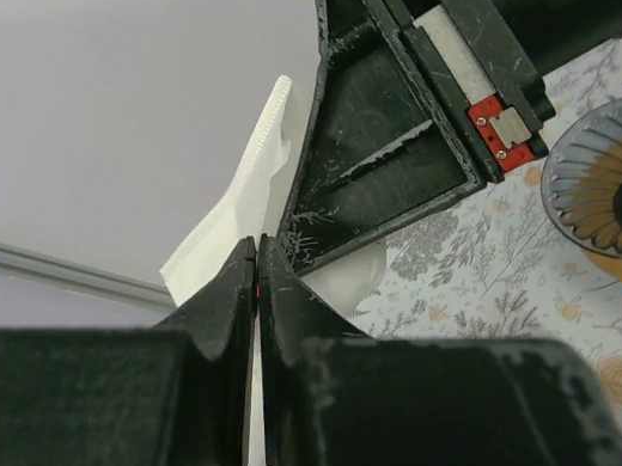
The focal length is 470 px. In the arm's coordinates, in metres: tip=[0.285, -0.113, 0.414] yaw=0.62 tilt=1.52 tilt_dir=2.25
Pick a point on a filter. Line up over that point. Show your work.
Filter: pixel (592, 165)
Where the gripper would land: (346, 282)
Offset right in the image ≈ 0.046 m
Offset up in the image ≈ 0.133 m
Image right, in the arm's axes = (cos(yaw), sin(yaw)) = (cos(0.62), sin(0.62)) = (0.814, 0.581)
Image up, in the arm's axes = (-sin(yaw), cos(yaw)) = (-0.581, 0.814)
Move = offset right * image right + offset up * image up = 0.046 * (0.814, 0.581) + 0.133 * (-0.581, 0.814) = (-0.040, 0.135) m
New position = tip + move = (0.285, -0.113) + (-0.040, 0.135) = (0.245, 0.022) m
Length of the move = sqrt((-0.040)^2 + 0.135^2) = 0.141 m
Already lined up (within 0.02 m)? 0.141 >= 0.02, so no
